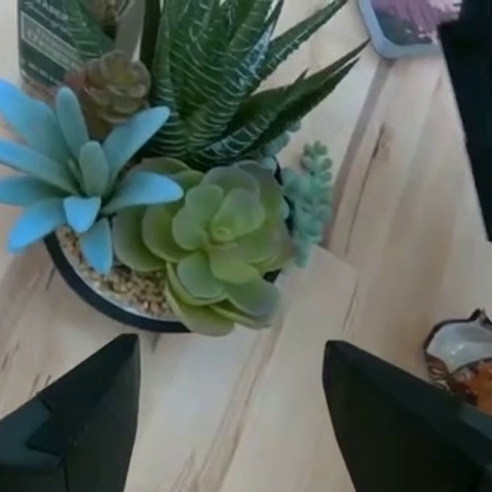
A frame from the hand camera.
gripper-frame offset to the potted plant?
Answer:
1.6 centimetres left; 1.7 centimetres up; 6.0 centimetres forward
